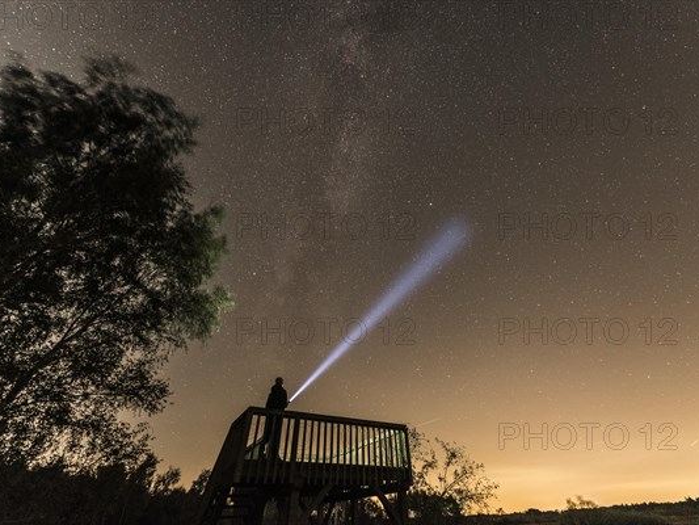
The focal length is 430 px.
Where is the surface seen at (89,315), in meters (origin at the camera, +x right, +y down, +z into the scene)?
(-7.79, 1.60, 13.12)

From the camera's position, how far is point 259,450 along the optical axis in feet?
32.5

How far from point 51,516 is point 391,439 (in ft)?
120

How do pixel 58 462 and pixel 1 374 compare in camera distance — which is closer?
pixel 1 374

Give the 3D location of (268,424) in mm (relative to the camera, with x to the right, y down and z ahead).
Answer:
(-1921, 3860, 10233)

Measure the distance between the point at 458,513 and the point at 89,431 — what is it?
27327 millimetres

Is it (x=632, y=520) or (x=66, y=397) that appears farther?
(x=632, y=520)

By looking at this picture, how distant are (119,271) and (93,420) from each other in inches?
175

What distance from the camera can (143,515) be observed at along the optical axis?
6377cm

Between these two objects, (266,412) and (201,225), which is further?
(201,225)

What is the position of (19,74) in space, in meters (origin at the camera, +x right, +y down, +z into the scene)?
(-8.55, -4.88, 11.39)

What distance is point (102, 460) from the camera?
1401 cm

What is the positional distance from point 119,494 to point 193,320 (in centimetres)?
5288

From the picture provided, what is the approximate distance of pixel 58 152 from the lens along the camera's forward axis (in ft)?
37.9

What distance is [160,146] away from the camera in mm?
13530

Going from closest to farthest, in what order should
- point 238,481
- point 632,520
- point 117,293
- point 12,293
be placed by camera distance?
1. point 238,481
2. point 12,293
3. point 117,293
4. point 632,520

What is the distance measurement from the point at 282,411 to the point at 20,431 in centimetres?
733

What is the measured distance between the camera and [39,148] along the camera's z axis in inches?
430

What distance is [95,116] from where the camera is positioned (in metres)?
12.4

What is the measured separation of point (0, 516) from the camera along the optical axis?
24.8 meters

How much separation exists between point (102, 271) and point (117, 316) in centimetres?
159

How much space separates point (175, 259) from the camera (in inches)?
565

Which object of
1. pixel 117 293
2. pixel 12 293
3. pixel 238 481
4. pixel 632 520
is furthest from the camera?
pixel 632 520
